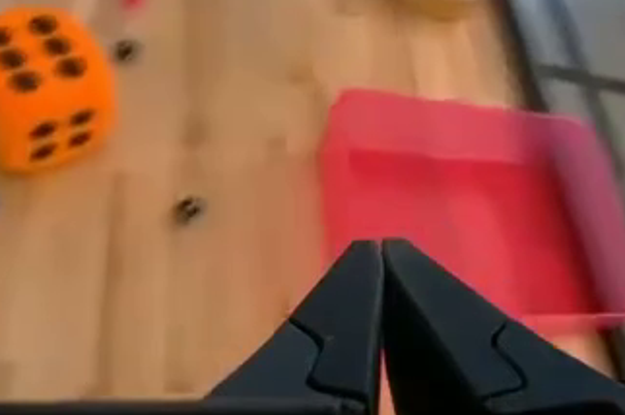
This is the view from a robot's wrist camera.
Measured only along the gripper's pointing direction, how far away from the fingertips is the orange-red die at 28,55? 29.9 centimetres
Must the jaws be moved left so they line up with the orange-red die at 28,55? Yes
